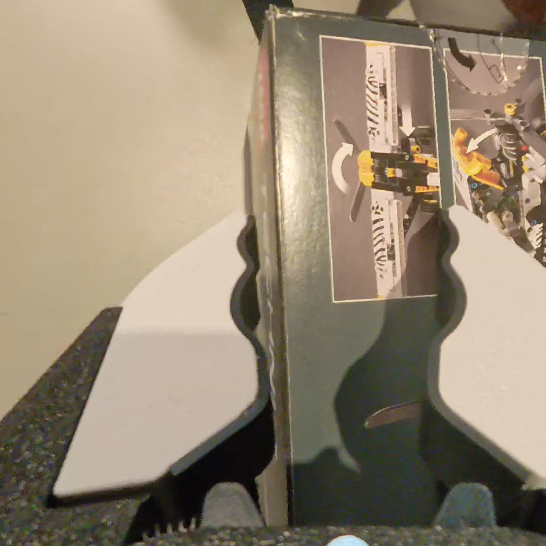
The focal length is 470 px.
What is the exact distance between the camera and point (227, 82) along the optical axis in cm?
22.0

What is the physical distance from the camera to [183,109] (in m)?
0.22

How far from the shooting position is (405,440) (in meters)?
0.13

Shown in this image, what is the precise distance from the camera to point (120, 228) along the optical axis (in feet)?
0.70

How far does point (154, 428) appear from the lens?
0.07m

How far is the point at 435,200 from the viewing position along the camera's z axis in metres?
0.14

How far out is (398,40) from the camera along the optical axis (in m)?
0.14

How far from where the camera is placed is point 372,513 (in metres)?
0.13
